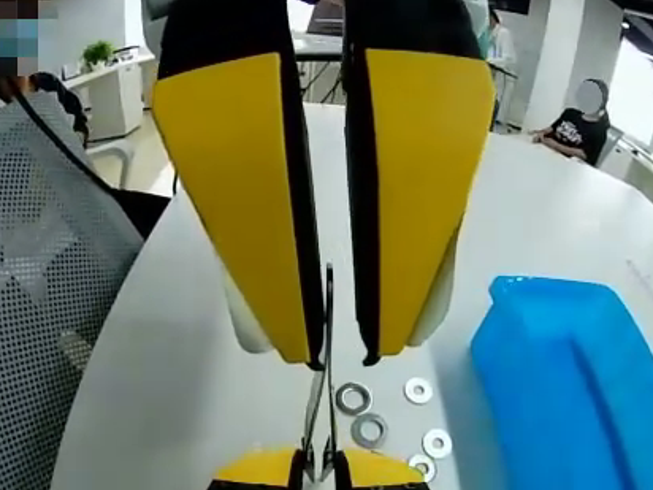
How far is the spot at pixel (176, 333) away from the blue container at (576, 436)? 25.5 cm
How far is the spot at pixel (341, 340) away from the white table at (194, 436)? 10.0 cm
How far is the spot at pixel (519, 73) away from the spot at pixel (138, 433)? 472.9 cm
